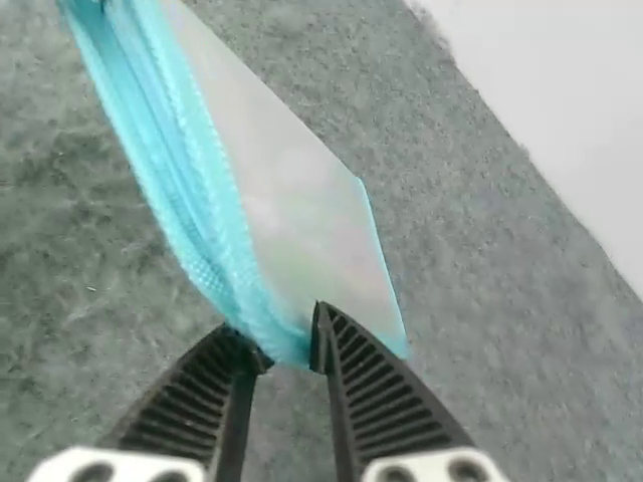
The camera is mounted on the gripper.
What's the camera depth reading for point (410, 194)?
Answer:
34.8 centimeters
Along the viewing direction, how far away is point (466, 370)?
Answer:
30.8 centimeters
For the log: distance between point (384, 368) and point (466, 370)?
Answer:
22.7 centimeters
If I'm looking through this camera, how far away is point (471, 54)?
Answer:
46.4 centimeters
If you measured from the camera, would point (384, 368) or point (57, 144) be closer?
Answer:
point (384, 368)
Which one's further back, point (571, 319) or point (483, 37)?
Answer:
point (483, 37)
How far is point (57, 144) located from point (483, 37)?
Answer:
39.7 centimeters
